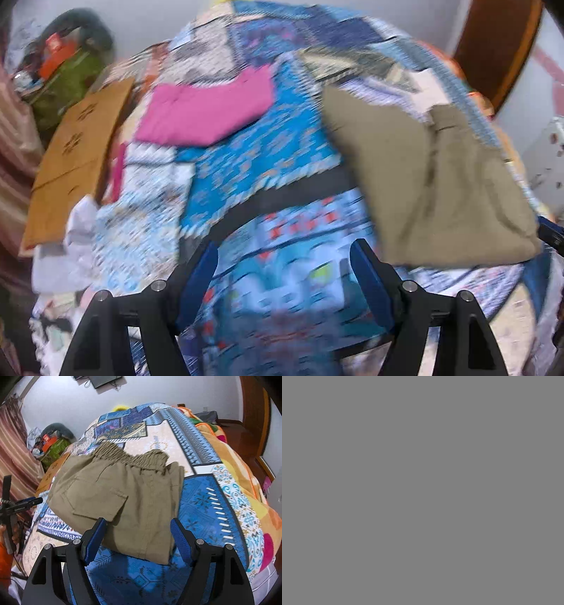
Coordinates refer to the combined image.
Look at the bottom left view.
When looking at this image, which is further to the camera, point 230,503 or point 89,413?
point 89,413

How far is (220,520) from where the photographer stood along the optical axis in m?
0.119

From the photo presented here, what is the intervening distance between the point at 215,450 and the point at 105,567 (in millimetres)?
327

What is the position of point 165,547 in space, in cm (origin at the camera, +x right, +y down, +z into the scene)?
(2.9, 5.7, 10.1)

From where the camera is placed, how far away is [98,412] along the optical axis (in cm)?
114.9

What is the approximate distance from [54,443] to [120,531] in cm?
174.6

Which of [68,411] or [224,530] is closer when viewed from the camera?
[224,530]

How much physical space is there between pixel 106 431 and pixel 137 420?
0.217 meters

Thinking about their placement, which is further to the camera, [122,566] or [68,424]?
[68,424]

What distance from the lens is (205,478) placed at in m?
0.177

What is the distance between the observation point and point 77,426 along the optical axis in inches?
49.49

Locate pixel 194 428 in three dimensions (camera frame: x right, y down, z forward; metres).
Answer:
(0.186, -0.208, 0.275)

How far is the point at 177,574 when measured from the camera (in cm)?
9.3

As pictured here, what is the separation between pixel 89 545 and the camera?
6.7 cm

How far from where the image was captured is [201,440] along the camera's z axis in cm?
24.4

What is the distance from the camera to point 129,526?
114mm

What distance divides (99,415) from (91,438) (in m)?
0.956
